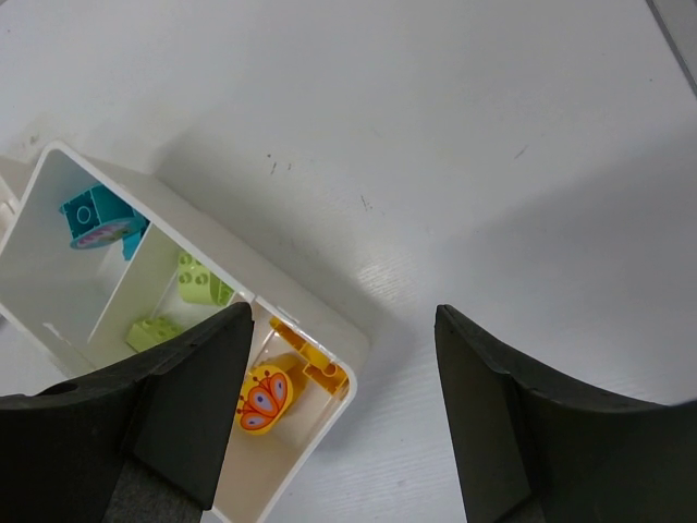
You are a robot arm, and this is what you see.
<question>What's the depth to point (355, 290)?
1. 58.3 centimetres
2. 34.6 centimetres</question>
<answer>2</answer>
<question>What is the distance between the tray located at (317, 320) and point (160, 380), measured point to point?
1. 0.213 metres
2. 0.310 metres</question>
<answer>1</answer>
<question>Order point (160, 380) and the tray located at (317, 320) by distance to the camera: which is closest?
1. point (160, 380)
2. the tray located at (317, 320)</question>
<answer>1</answer>
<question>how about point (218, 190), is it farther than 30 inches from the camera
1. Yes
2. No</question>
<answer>2</answer>
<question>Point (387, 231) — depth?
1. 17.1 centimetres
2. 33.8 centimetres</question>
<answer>2</answer>
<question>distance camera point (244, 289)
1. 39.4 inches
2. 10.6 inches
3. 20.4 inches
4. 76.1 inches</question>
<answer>2</answer>
